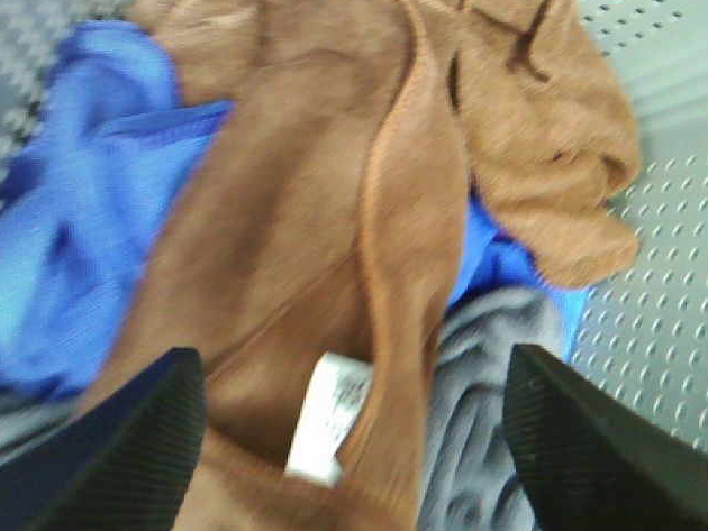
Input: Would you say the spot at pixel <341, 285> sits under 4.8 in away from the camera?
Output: no
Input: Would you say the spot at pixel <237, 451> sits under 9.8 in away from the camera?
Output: yes
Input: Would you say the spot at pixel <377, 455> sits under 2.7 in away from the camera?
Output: no
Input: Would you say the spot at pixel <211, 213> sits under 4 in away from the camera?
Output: no
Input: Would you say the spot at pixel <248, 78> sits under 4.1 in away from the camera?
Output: no
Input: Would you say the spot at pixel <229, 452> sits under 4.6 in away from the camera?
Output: no
